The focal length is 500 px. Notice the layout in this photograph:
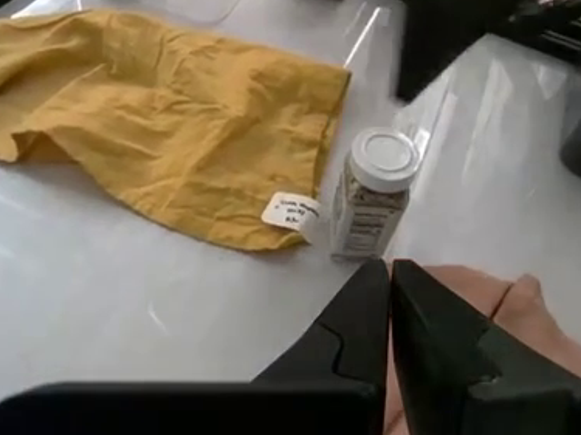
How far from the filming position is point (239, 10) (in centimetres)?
55.6

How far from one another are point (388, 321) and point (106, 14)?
477 millimetres

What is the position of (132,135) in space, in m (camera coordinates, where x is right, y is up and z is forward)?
(-0.127, 0.067, 0.422)

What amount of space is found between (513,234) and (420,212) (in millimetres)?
83

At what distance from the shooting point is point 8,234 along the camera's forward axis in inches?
14.97

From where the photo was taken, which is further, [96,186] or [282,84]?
[282,84]

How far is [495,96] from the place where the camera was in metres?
0.516

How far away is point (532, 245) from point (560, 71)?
264 mm

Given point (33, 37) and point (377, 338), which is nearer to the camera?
point (377, 338)

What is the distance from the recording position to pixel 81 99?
0.425m

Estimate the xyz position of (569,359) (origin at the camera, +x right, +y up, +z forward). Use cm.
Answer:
(19.4, -10.0, 33.2)

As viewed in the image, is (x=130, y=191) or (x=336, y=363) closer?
(x=336, y=363)

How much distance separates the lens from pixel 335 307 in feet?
0.264

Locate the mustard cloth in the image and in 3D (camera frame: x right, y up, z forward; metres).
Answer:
[112, 107], at (-0.143, 0.090, 0.423)

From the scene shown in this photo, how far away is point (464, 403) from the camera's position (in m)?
0.059

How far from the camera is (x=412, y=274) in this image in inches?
3.70

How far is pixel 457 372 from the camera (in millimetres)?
61

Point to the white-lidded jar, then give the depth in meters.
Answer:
(374,194), 0.297 meters

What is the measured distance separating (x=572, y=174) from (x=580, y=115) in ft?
0.188
